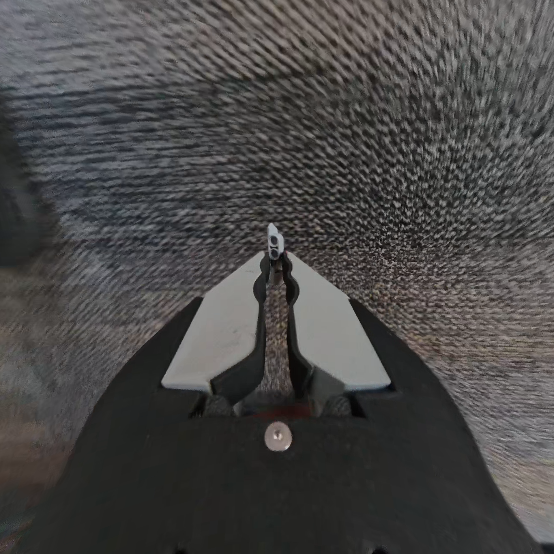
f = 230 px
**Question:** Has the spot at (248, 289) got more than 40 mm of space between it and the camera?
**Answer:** Yep.

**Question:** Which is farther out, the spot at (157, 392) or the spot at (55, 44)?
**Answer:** The spot at (55, 44).

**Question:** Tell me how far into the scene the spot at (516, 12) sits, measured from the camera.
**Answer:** 166 mm.

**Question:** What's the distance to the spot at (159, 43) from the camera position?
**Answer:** 187 mm.

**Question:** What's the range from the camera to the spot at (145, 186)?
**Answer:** 233 mm.

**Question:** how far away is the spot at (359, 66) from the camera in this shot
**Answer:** 184 mm.

